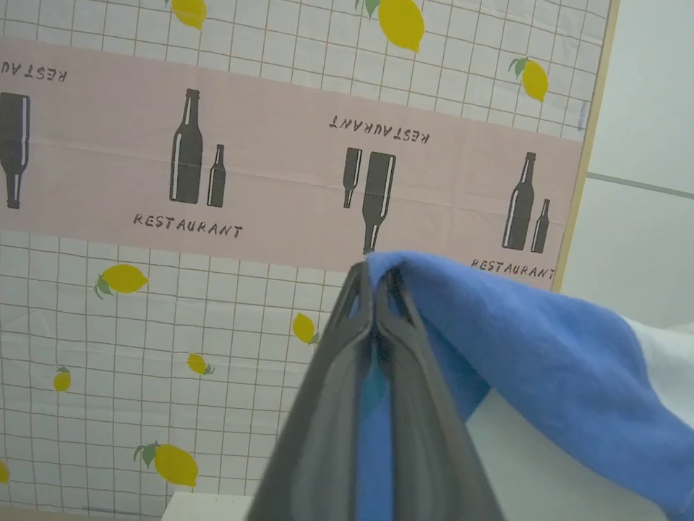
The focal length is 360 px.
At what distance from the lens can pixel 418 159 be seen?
610mm

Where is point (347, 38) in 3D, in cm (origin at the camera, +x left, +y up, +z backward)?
(0.0, 36.5, -56.3)

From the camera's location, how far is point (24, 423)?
2.110 feet

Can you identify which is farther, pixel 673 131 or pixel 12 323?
pixel 673 131

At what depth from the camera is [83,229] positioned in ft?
1.925

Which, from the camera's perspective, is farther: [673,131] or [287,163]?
[673,131]

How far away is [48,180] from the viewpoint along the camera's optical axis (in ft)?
1.863

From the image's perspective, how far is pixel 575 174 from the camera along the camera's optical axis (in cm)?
63.7

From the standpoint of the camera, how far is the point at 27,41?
52.5cm

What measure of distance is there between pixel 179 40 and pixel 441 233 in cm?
53.6

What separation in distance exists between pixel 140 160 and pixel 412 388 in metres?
0.643

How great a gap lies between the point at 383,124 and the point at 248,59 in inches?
9.48

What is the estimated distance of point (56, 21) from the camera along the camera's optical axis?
0.523 meters

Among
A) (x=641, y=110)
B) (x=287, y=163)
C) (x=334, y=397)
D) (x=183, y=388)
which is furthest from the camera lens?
(x=641, y=110)

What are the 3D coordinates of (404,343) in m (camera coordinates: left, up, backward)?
(-0.012, -0.017, -0.073)

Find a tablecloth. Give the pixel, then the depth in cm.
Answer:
[119,305], 61.6 cm

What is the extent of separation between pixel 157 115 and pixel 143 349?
0.398 meters

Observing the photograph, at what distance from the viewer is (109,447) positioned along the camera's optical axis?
2.182 ft
